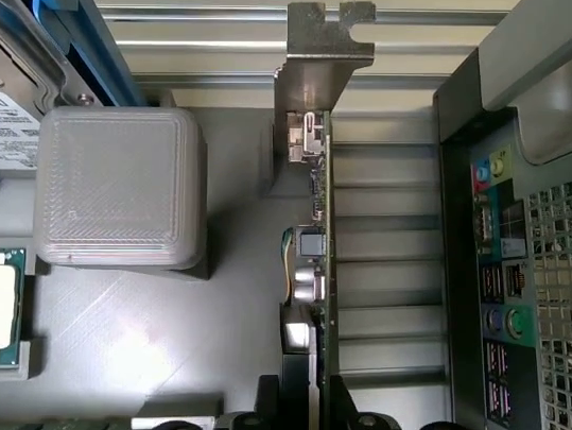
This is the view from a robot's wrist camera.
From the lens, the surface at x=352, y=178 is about 22.7 cm away.
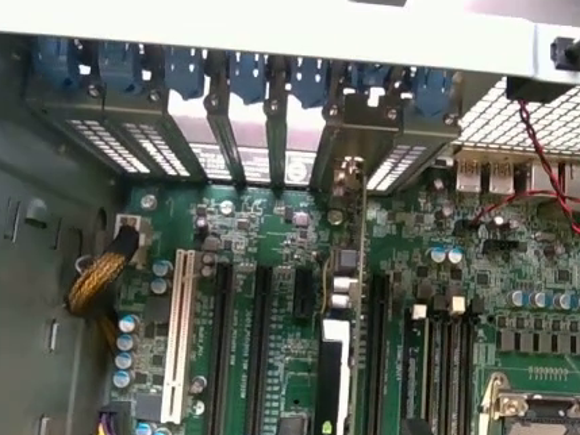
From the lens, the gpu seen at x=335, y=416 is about 20.1 cm away.
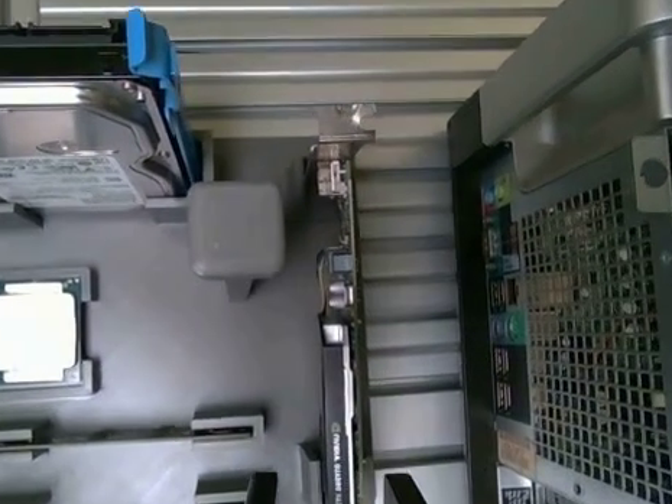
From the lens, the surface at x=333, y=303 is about 23.7 cm away.
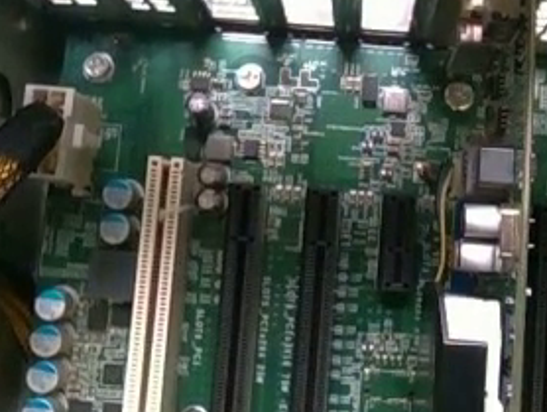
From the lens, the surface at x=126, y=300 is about 21.4 cm away.
